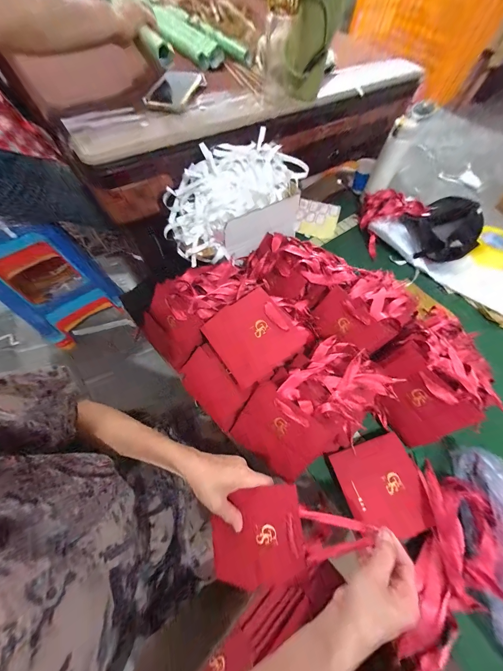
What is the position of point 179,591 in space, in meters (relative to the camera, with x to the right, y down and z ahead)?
(-0.126, 0.448, 0.388)

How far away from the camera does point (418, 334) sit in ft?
1.409

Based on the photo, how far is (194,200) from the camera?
0.480 meters

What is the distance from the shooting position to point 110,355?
103.1 cm

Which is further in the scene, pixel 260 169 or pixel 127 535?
pixel 260 169

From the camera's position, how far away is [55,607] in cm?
18.4

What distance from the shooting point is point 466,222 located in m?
0.608

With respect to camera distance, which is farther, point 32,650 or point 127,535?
point 127,535

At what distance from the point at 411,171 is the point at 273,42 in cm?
186.4

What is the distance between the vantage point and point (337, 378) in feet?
1.328

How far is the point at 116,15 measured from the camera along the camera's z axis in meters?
0.432

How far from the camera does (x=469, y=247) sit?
23.32 inches

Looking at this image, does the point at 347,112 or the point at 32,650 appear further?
the point at 347,112

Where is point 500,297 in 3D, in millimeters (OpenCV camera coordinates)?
(676, -102, 605)

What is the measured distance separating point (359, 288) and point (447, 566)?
17.93 inches

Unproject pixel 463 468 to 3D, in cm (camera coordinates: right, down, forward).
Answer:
(38.0, 23.9, 39.6)

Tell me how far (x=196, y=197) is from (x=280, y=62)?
0.340 m

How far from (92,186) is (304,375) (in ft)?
1.704

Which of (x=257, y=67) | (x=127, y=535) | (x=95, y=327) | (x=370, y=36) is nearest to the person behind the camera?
(x=127, y=535)

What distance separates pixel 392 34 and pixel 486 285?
1.800m

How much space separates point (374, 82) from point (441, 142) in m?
1.922

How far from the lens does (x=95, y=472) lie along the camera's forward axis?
11.11 inches

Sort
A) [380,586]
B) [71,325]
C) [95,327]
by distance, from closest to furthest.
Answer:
[380,586], [71,325], [95,327]
